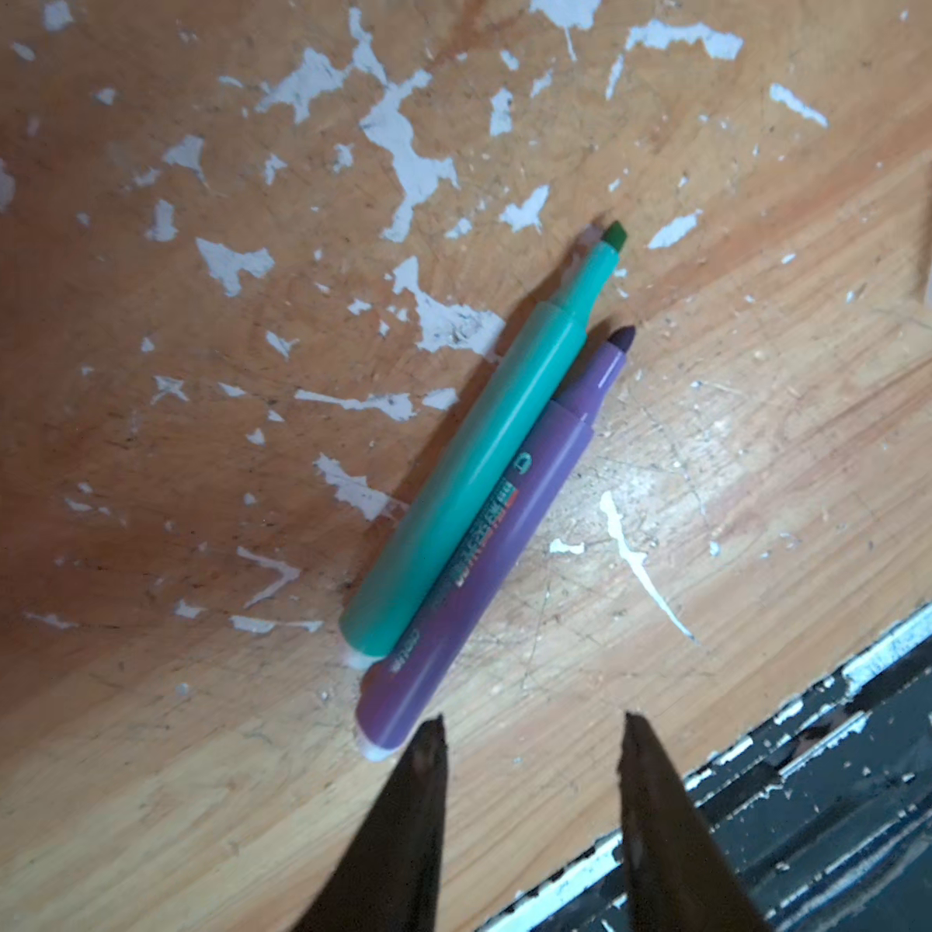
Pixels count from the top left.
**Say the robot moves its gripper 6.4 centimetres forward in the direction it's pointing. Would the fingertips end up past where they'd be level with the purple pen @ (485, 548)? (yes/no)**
yes

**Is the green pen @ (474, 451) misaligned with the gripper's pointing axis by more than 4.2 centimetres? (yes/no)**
no

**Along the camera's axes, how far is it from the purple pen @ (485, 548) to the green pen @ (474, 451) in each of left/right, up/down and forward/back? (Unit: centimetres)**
left by 0.2 centimetres / up by 2.3 centimetres / back by 0.3 centimetres

